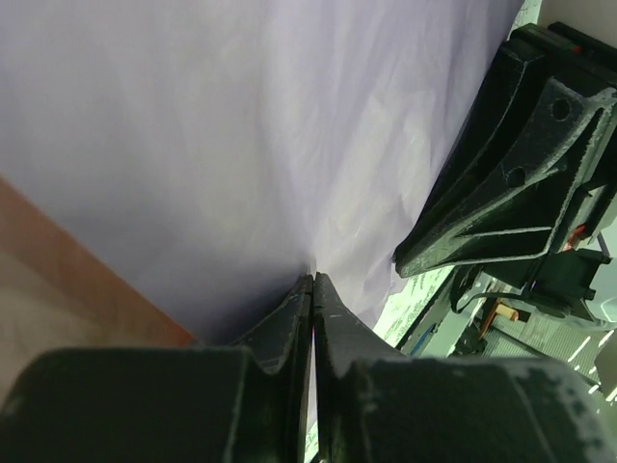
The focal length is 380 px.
From the camera's viewpoint, the closer of the surface at column 171, row 270 and the surface at column 202, row 361 is the surface at column 202, row 361.
The distance separating the surface at column 317, row 67 and the surface at column 384, row 305 is roughly 180 millimeters.
The straight-line distance between the surface at column 516, row 82 and the surface at column 171, row 270 is 159 millimeters.
Compared with the surface at column 312, row 93, the surface at column 384, row 305 is farther from the lens by 144 millimeters.
The surface at column 317, row 67 is at a depth of 105 millimeters.
The surface at column 397, row 103 lies at roughly 147 millimeters from the camera.
